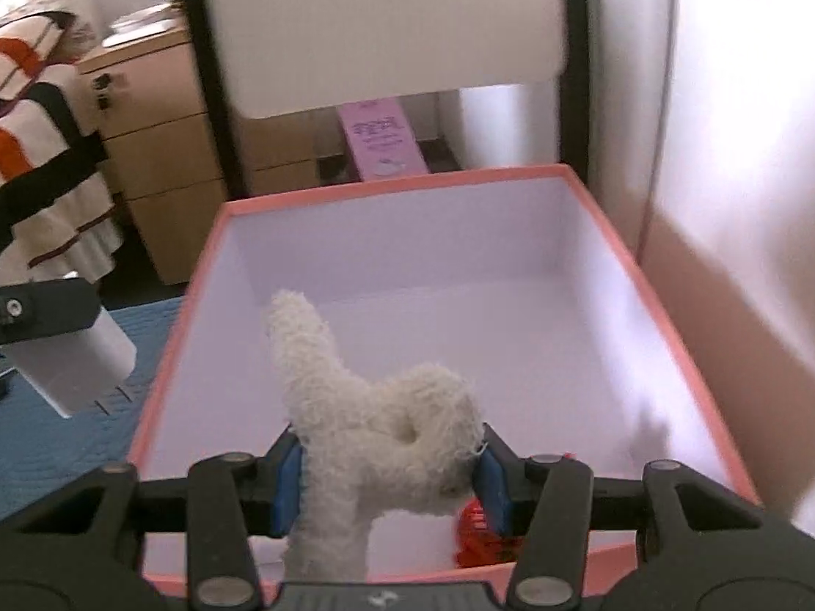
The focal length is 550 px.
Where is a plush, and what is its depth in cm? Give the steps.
Location: (378, 431)
Edges: (299, 438), (482, 426)
Size in the image = sqrt((482 - 299)**2 + (438 - 426)**2) = 183 px
Real size ~ 4.2 cm
Distance = focal length * real size / size in the image = 550 * 4.2 / 183 = 12.6 cm
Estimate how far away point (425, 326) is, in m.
0.48
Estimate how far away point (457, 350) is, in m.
0.46
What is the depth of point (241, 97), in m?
0.43
